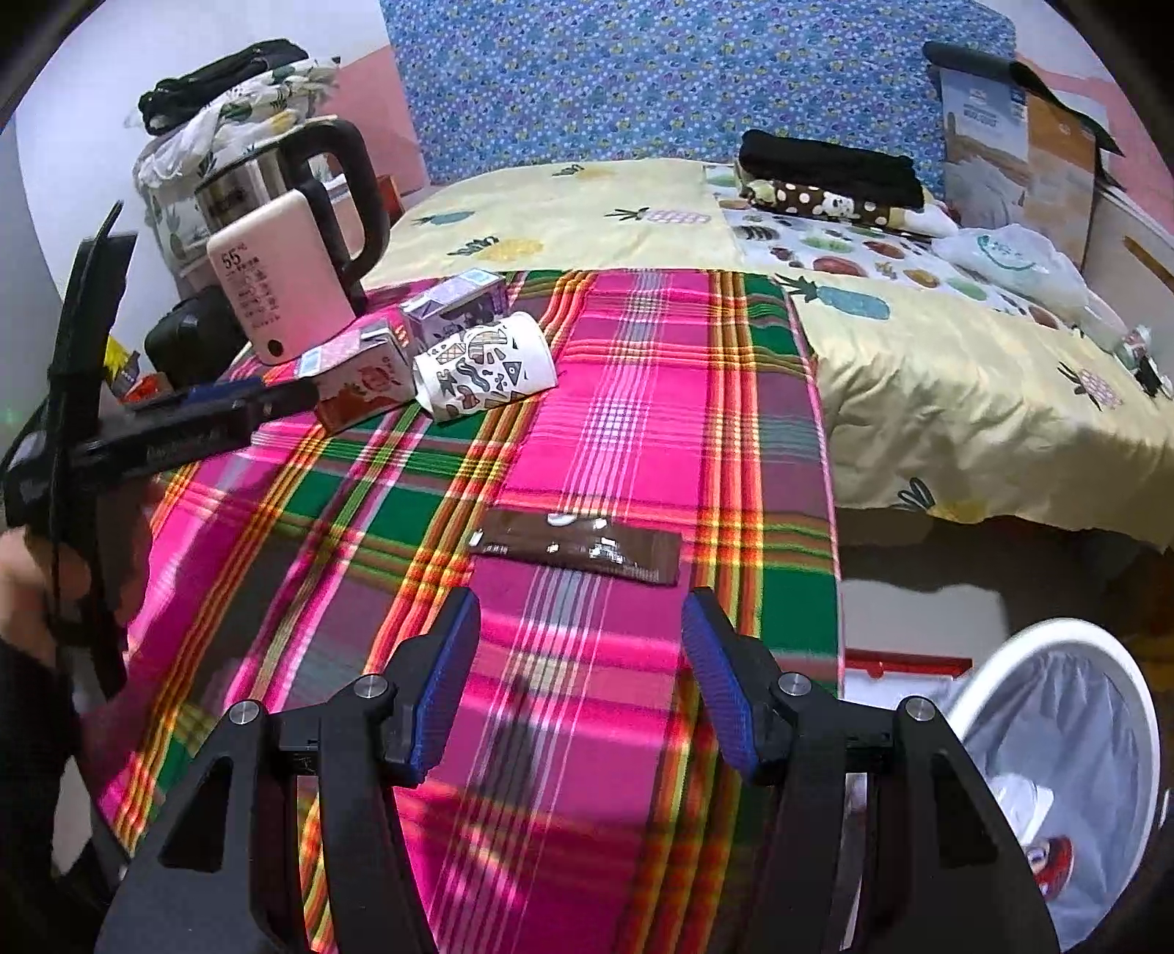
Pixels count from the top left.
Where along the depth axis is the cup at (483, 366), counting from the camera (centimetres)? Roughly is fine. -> Depth: 26 centimetres.
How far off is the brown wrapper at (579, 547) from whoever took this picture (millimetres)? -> Maybe 191 millimetres.
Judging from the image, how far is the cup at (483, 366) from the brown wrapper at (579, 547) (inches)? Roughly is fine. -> Approximately 5 inches.
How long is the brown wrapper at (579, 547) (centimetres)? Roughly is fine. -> It's 9 centimetres long.
